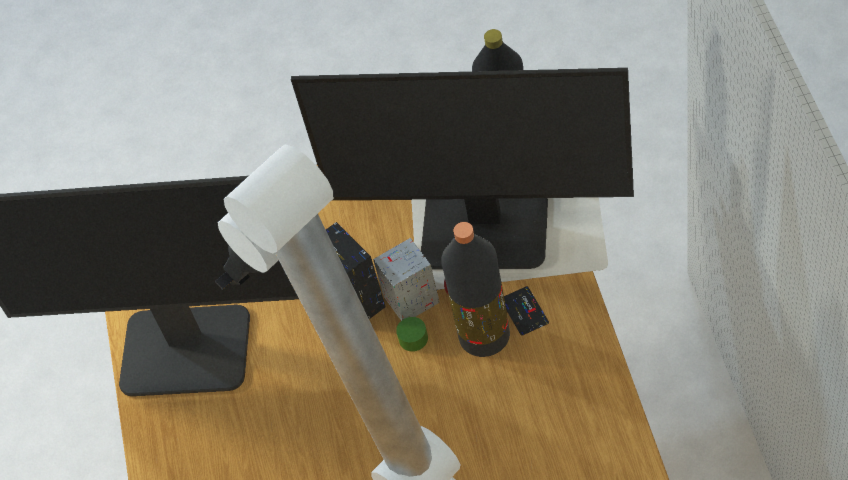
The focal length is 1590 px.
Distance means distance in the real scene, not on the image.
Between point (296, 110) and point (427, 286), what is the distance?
1418mm

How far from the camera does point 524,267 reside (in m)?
2.76

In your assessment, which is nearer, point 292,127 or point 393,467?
point 393,467

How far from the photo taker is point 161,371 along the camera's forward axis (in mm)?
2737

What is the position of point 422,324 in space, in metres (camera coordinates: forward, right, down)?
(2.696, -0.003, 0.143)

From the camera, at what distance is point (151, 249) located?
8.205 feet

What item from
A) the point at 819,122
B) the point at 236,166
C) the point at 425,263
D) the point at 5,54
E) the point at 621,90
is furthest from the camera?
the point at 5,54

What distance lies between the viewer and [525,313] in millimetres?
2716

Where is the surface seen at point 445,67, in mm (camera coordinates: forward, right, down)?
(4029, 54, -436)

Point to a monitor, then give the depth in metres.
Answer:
[473, 147], 2.624 metres

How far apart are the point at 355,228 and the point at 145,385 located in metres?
0.47

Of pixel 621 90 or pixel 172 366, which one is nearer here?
pixel 621 90

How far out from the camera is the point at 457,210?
2.85 meters

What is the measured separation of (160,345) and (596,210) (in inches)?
31.52

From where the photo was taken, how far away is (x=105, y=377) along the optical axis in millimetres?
3635

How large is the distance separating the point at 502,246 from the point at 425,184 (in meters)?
0.18

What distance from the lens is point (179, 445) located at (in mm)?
2661

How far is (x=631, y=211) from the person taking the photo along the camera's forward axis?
3700mm
